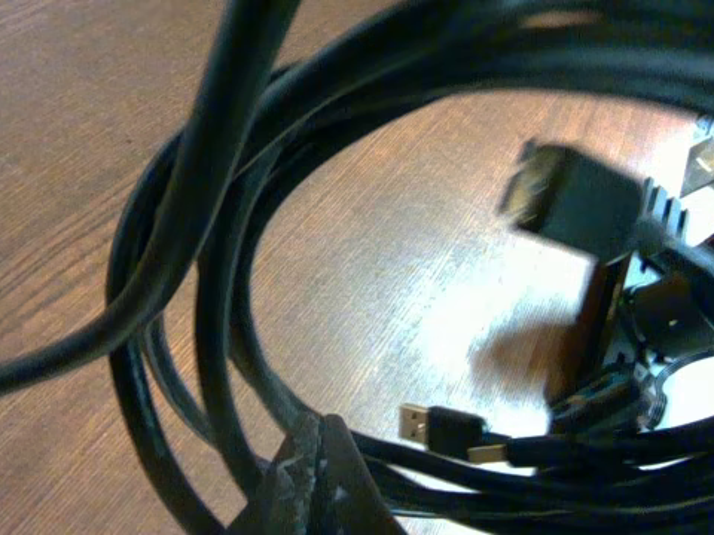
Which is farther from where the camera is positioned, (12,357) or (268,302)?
(268,302)

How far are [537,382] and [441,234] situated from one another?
14.1cm

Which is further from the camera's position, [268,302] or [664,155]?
[664,155]

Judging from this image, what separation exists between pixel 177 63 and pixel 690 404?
52.7 centimetres

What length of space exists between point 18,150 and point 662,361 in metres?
0.500

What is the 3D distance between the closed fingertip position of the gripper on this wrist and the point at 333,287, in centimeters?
25.3

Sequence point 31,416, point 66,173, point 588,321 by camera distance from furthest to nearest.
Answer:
1. point 588,321
2. point 66,173
3. point 31,416

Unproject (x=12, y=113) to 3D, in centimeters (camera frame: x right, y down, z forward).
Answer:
(-22.6, -10.1, 30.1)

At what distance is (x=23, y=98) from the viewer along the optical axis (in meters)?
0.308

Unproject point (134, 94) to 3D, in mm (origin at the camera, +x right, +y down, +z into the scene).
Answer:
(-164, -127, 344)

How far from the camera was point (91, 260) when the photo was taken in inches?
11.17

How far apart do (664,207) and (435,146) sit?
11.02 inches

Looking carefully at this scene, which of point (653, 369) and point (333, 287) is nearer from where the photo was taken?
point (333, 287)

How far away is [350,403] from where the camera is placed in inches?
12.43

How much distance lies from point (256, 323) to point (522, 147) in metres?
0.344

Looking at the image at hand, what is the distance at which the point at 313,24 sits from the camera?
0.456 m

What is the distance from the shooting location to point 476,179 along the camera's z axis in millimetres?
458

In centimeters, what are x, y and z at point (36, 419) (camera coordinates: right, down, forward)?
(-16.7, 7.9, 24.0)

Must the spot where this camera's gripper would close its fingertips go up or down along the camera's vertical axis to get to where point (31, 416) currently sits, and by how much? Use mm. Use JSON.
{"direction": "down", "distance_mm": 44}

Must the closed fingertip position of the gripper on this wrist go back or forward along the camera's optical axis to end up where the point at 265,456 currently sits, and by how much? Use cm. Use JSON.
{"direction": "forward", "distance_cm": 18.4}

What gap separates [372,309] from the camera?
353mm

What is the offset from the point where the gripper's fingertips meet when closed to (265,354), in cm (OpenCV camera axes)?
(-5.2, 2.2, 21.1)

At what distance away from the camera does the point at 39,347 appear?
9.99 inches

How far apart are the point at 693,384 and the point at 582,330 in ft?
0.397

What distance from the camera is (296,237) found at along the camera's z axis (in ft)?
1.153

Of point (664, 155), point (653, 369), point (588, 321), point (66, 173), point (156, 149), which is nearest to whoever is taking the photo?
point (66, 173)

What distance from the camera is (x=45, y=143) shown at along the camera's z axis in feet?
0.991
